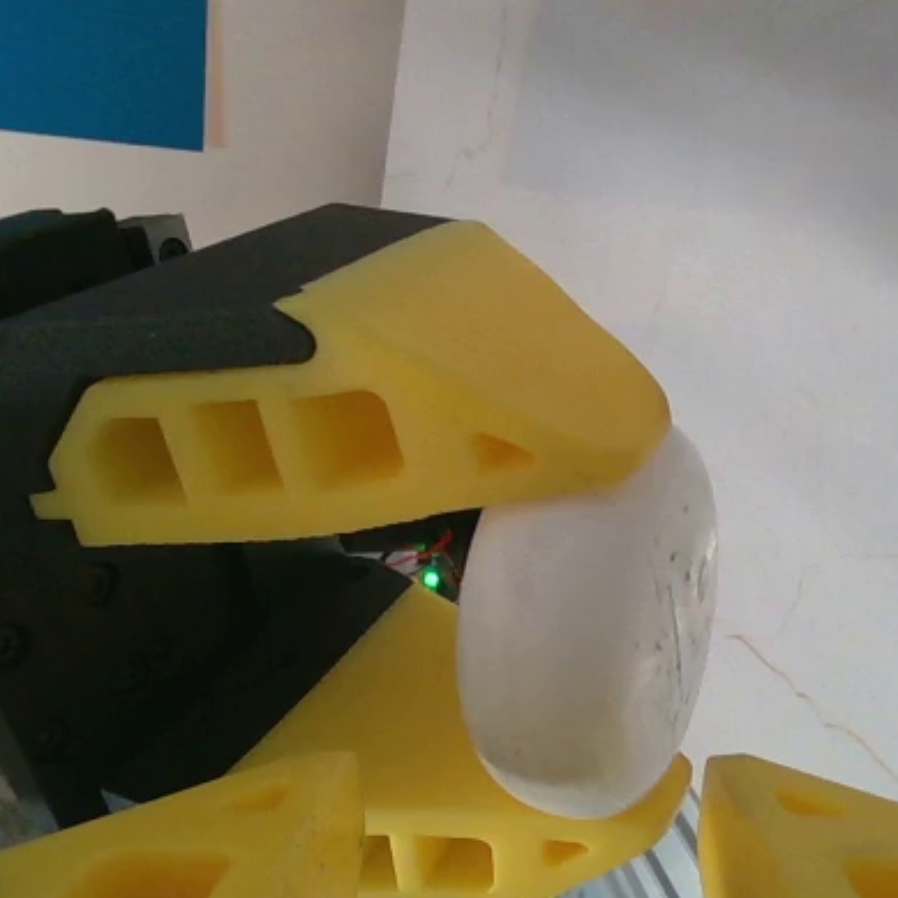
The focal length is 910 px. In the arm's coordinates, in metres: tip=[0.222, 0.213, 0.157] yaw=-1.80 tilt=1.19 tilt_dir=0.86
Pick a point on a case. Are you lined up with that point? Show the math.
Case: at (594, 610)
Spot straight below the gripper: (547, 790)
Gap right in the picture ≈ 0.004 m
Gap up in the picture ≈ 0.019 m
Picture right, in the arm's axes = (cos(yaw), sin(yaw)) = (cos(-1.80), sin(-1.80)) = (-0.227, -0.974)
Picture up, in the arm's axes = (-sin(yaw), cos(yaw)) = (0.974, -0.227)
Move = gap right * picture right + gap up * picture up = 0.004 * (-0.227, -0.974) + 0.019 * (0.974, -0.227) = (0.018, -0.008) m
New position = tip + move = (0.222, 0.213) + (0.018, -0.008) = (0.240, 0.205) m
Length of the move = sqrt(0.018^2 + (-0.008)^2) = 0.01970 m
Lined up (within 0.02 m)? 0.01970 < 0.02, so yes
